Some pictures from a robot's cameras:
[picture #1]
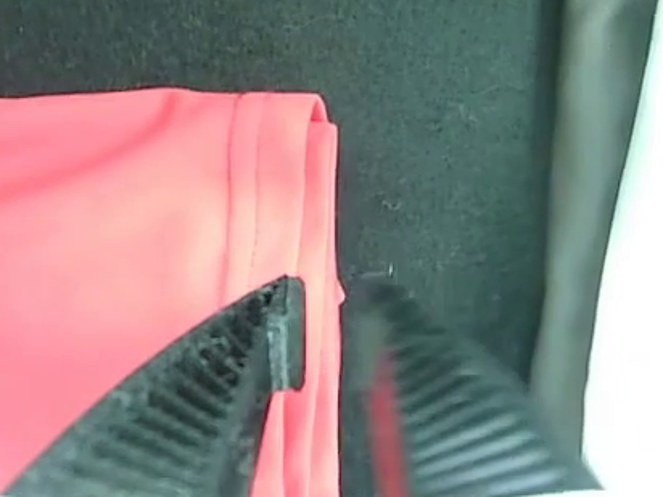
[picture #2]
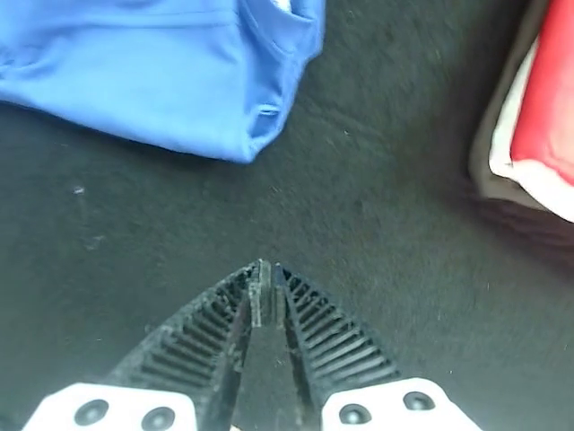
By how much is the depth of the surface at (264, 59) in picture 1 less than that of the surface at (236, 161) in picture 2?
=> 4.1 centimetres
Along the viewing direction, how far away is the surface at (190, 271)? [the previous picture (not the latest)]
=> around 18.2 centimetres
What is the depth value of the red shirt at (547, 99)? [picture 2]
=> around 19.5 centimetres
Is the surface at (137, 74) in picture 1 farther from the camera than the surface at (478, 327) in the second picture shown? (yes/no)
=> no
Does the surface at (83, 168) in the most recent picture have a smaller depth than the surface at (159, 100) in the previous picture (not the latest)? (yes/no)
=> no
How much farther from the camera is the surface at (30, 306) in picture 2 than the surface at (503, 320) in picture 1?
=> 4.5 centimetres
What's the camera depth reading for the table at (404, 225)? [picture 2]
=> around 25.6 centimetres
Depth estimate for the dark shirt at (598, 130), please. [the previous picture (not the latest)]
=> around 18.3 centimetres
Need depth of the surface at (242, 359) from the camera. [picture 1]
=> around 11.8 centimetres
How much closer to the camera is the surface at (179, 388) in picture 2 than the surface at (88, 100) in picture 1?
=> 10.6 centimetres
